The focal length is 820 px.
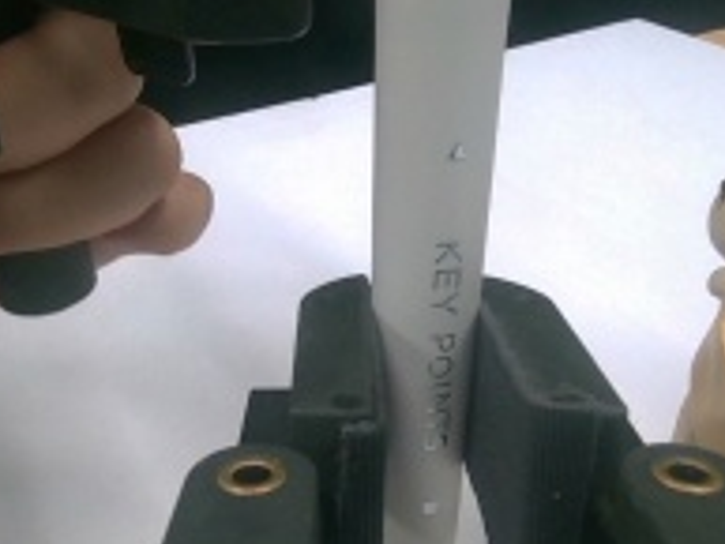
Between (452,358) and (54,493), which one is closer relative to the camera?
(452,358)

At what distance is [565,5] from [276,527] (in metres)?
1.414

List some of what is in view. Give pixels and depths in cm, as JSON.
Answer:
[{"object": "slim white plastic pen", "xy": [445, 219], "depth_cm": 7.4}]

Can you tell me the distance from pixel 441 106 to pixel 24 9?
0.112 metres

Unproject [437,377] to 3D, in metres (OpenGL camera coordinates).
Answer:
(0.008, -0.011, -0.085)

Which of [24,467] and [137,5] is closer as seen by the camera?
[137,5]

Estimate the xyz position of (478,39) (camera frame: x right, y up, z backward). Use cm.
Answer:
(0.9, 1.9, -6.8)

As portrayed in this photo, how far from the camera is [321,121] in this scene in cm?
45.5

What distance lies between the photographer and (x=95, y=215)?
16.9 centimetres

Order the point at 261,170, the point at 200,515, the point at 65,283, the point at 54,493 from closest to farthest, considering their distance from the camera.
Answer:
1. the point at 200,515
2. the point at 65,283
3. the point at 54,493
4. the point at 261,170

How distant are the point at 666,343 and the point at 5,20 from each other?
0.220m

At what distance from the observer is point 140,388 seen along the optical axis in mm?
264

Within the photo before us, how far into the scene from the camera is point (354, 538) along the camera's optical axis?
0.071 meters

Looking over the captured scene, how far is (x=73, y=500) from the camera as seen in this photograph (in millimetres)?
223

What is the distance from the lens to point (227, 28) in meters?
0.084

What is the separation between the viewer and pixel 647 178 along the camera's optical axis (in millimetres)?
379

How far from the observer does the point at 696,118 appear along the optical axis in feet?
1.426

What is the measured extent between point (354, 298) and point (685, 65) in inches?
18.69
